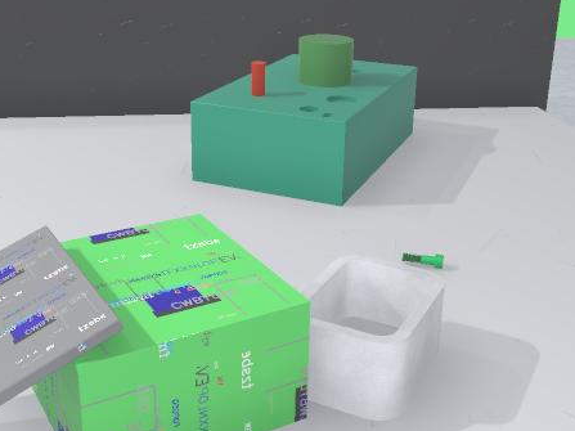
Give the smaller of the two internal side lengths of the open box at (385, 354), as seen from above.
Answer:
5.0 cm
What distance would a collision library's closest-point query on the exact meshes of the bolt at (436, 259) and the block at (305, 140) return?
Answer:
10.3 cm
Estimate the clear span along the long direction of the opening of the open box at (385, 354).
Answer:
7.1 cm
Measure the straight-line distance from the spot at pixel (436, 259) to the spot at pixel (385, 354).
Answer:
17.2 cm
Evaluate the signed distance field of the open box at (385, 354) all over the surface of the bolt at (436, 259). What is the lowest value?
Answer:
8.2 cm
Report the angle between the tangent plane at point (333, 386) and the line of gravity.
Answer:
0 degrees
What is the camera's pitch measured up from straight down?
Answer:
67 degrees
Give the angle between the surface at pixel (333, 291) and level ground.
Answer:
90 degrees
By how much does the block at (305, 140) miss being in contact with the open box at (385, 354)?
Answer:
17.6 cm
